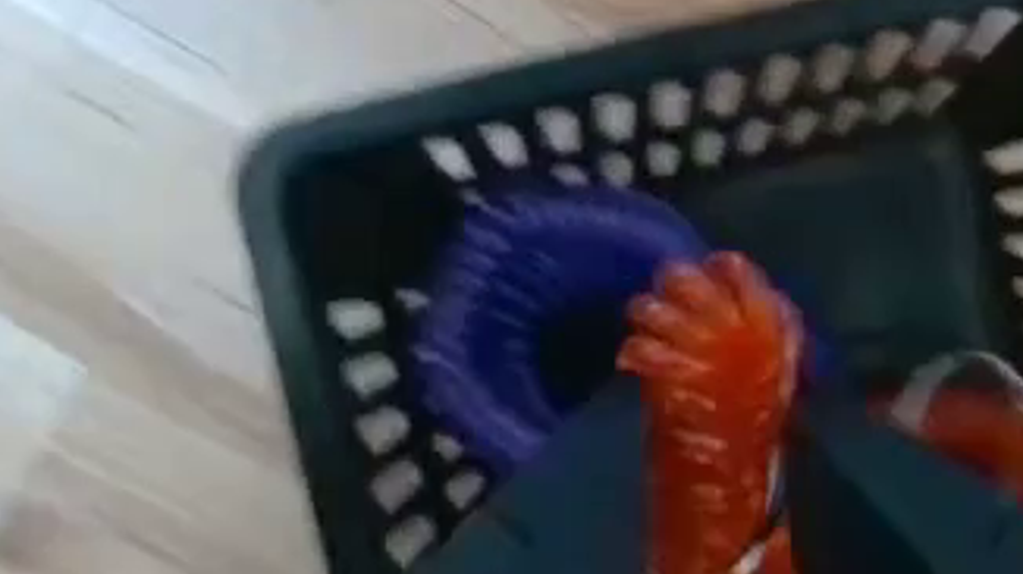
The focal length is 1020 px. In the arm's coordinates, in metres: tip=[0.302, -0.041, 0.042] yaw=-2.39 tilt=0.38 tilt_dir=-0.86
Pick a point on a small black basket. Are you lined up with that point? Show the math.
Small black basket: at (742, 67)
Going straight down, the gripper lands at: (732, 403)
Error right in the image ≈ 0.002 m
Error up in the image ≈ 0.038 m
Image right, in the arm's axes = (cos(yaw), sin(yaw)) = (cos(-2.39), sin(-2.39)) = (-0.731, -0.683)
Image up, in the arm's axes = (-sin(yaw), cos(yaw)) = (0.683, -0.731)
Move = error right × image right + error up × image up = 0.002 × (-0.731, -0.683) + 0.038 × (0.683, -0.731) = (0.024, -0.029) m
New position = tip + move = (0.302, -0.041) + (0.024, -0.029) = (0.326, -0.070) m
Length of the move = √(0.024² + (-0.029)²) = 0.038 m
Lined up (within 0.02 m)? 0.038 ≥ 0.02, so no
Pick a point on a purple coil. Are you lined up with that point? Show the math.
Purple coil: at (538, 302)
Going straight down, the gripper lands at: (732, 403)
Error right in the image ≈ -0.024 m
Error up in the image ≈ 0.010 m
Image right, in the arm's axes = (cos(yaw), sin(yaw)) = (cos(-2.39), sin(-2.39)) = (-0.731, -0.683)
Image up, in the arm's axes = (-sin(yaw), cos(yaw)) = (0.683, -0.731)
Move = error right × image right + error up × image up = -0.024 × (-0.731, -0.683) + 0.010 × (0.683, -0.731) = (0.024, 0.009) m
New position = tip + move = (0.302, -0.041) + (0.024, 0.009) = (0.326, -0.032) m
Length of the move = √(0.024² + 0.009²) = 0.026 m
Lined up (within 0.02 m)? 0.026 ≥ 0.02, so no
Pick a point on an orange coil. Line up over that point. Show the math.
Orange coil: at (1015, 459)
Going straight down, the gripper lands at: (732, 403)
Error right in the image ≈ 0.044 m
Error up in the image ≈ -0.012 m
Image right, in the arm's axes = (cos(yaw), sin(yaw)) = (cos(-2.39), sin(-2.39)) = (-0.731, -0.683)
Image up, in the arm's axes = (-sin(yaw), cos(yaw)) = (0.683, -0.731)
Move = error right × image right + error up × image up = 0.044 × (-0.731, -0.683) + (-0.012) × (0.683, -0.731) = (-0.040, -0.021) m
New position = tip + move = (0.302, -0.041) + (-0.040, -0.021) = (0.262, -0.062) m
Length of the move = √((-0.040)² + (-0.021)²) = 0.045 m
Lined up to begin with (within 0.02 m)? 0.045 ≥ 0.02, so no
